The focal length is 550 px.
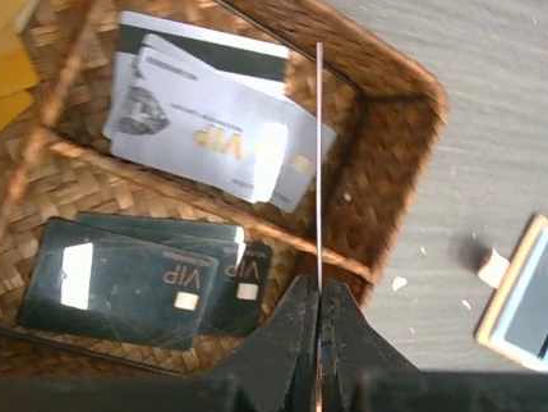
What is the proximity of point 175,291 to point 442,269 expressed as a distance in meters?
0.18

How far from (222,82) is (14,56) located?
9.3 cm

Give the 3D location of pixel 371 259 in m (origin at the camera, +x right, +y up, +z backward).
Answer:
(0.046, -0.025, -0.259)

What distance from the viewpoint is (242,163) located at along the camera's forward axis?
297mm

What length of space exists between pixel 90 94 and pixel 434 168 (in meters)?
0.21

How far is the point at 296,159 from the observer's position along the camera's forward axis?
0.31 m

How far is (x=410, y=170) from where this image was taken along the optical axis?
25.5cm

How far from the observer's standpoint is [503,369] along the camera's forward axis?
1.332ft

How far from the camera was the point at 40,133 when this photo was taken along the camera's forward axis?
19.2 cm

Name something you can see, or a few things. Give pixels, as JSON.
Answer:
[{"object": "edge-on card", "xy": [318, 174]}]

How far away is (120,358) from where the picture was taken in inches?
11.37

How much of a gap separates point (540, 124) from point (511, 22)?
7.6 centimetres

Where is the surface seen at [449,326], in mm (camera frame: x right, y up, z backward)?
(124, -85, -378)

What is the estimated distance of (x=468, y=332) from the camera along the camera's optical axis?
0.39m

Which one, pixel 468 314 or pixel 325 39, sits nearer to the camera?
pixel 325 39

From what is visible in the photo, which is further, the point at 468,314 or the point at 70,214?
the point at 468,314

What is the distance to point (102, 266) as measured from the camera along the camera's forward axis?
0.28m

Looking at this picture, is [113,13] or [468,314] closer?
[113,13]
